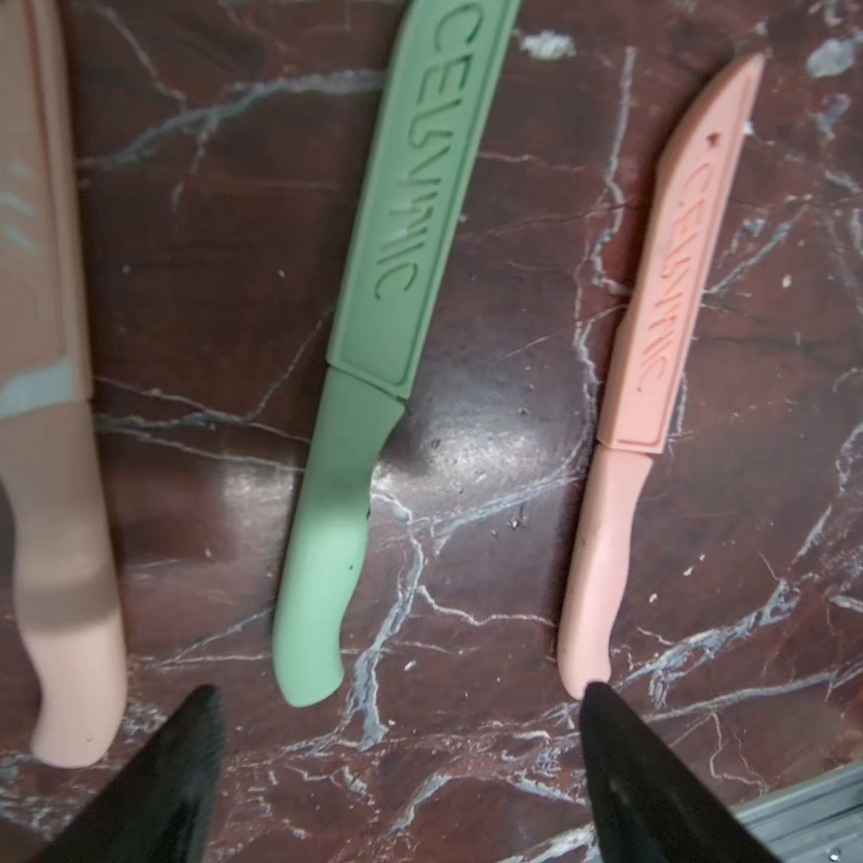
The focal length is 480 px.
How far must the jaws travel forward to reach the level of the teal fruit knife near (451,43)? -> Roughly 1.7 in.
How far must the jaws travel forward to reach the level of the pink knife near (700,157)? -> Roughly 2.3 in.
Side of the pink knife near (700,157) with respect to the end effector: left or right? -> It's right for the pink knife near (700,157).
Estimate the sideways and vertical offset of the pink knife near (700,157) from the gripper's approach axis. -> Shift 2.6 in right and 3.6 in up.
